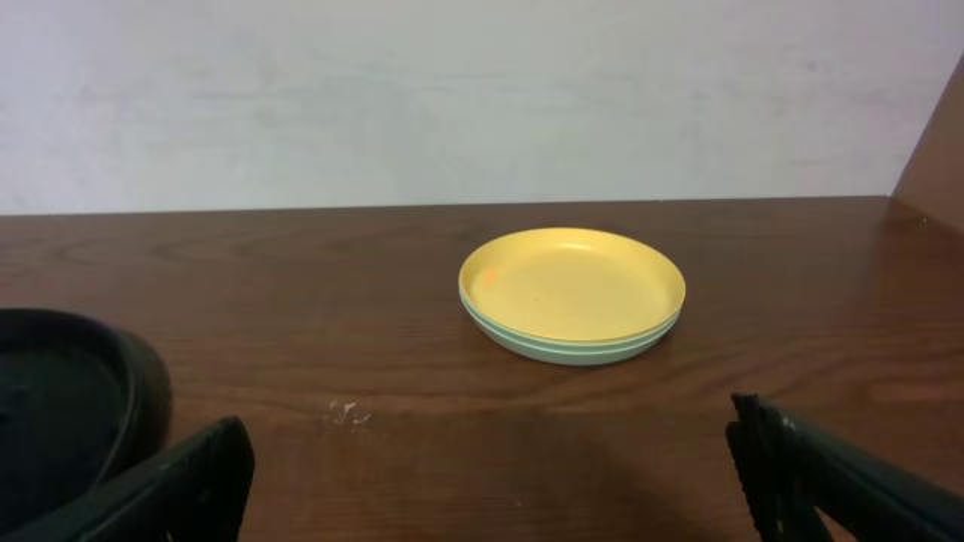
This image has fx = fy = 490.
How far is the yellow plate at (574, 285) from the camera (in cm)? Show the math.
Real size ≈ 18.8 cm
Edge pixels: (459, 276), (685, 293)
Apparent size = sqrt((685 - 459)^2 + (293 - 276)^2) = 227 px
Depth = focal length * real size / apparent size = 490 * 18.8 / 227 = 40.6 cm
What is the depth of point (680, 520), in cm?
25.4
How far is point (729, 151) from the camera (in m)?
0.596
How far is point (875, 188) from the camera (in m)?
0.624
